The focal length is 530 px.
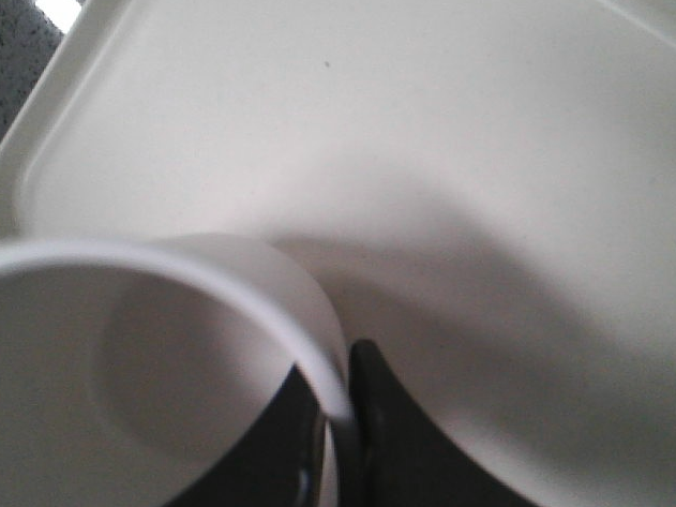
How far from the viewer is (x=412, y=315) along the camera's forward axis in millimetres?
169

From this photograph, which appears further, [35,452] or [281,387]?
[35,452]

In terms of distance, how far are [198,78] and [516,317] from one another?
0.144 meters

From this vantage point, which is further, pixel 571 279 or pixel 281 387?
pixel 571 279

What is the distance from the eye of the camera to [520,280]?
0.157 meters

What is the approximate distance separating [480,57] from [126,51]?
14.2 cm

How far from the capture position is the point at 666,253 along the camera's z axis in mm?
142

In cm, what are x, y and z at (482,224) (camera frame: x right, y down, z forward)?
(4.4, -0.9, 16.1)

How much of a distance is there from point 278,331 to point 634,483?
0.351ft

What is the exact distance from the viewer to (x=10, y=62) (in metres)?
0.245

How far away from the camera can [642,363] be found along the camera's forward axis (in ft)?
0.474

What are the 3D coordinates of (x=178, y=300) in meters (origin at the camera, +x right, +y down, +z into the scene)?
(-0.053, 0.015, 0.174)

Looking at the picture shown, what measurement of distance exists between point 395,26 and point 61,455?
0.159 metres

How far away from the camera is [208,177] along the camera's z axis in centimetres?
19.9

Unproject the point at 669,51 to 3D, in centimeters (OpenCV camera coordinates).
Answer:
(8.9, -5.4, 14.2)

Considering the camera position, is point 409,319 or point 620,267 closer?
point 620,267

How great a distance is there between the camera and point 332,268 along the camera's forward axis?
0.180m

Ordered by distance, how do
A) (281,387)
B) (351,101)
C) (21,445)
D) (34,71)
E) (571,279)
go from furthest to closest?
(34,71), (351,101), (571,279), (21,445), (281,387)

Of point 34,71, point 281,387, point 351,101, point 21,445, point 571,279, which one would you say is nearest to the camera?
point 281,387

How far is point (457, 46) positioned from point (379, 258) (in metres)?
0.071

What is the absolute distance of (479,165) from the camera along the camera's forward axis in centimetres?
16.1

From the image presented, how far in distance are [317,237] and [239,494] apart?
12.3 cm

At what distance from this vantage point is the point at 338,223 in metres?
0.179
